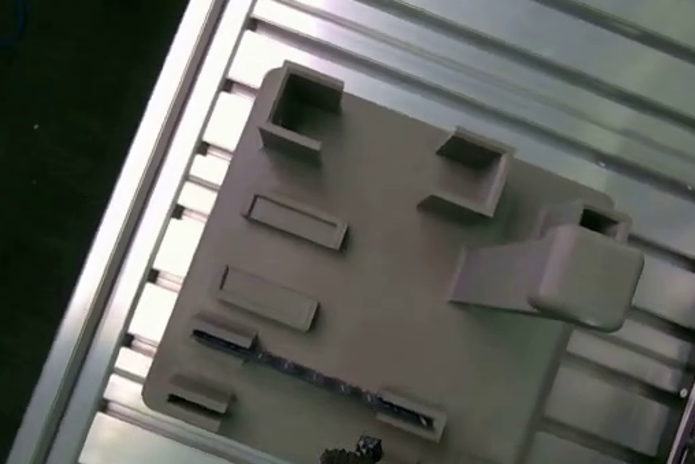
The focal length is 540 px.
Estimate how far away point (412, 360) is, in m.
0.31
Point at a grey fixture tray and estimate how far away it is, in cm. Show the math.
Location: (368, 238)
Edges: (206, 229), (555, 365)
Size in pixels = √((555 - 206)² + (365 - 229)²) = 375 px
Real size ≈ 21.4 cm
Distance = focal length · real size / size in pixels = 540 · 21.4 / 375 = 30.8 cm
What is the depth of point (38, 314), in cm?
110.5
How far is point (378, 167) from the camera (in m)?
0.31
